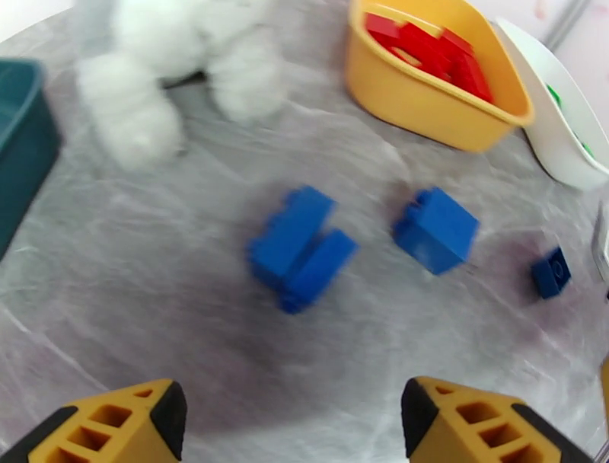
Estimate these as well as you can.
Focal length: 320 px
1. Which side of the cube at (437,229) needs a block so the small flat blue lego at (552,272) can't slide sideways into it, right or left, from the camera's view?
right
2. To drag the cube at (437,229) toward the centre of the photo, which way should it be pulled, right or left?
left
3. Nudging the small flat blue lego at (552,272) sideways with fingers on its right side in the camera's view: away from the gripper or toward the gripper?
toward the gripper
